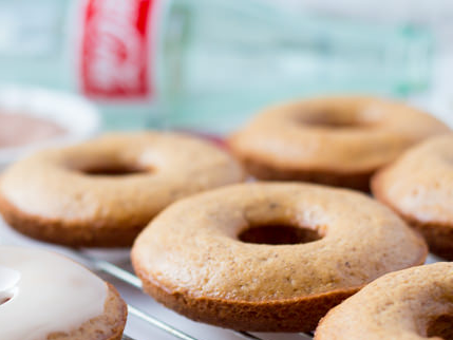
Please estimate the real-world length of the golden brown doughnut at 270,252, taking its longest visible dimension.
7.5cm.
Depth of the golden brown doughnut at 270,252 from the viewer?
34.2cm.
